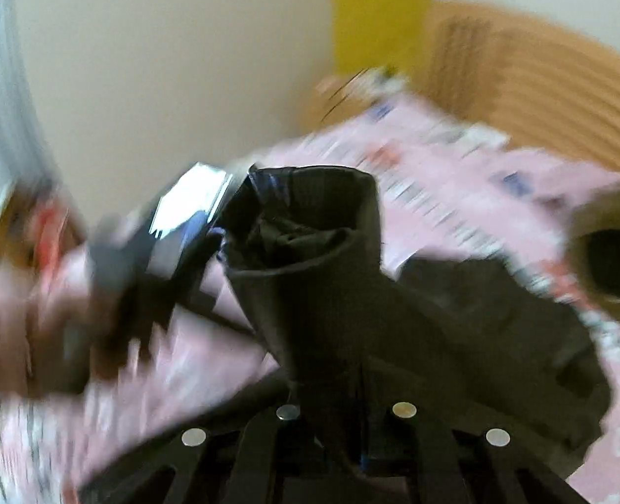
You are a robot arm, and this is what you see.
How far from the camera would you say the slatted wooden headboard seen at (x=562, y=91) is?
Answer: about 25.1 inches
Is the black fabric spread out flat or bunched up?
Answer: Bunched up
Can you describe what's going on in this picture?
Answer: A gripper is over a bed with pink patterned bedding, with a crumpled piece of black cloth in front of it. A slatted wooden headboard stands behind, next to a pale wall. Much of the view is blurry, including a dark device with a bright screen-like patch on the left.
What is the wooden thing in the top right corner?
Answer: A slatted headboard
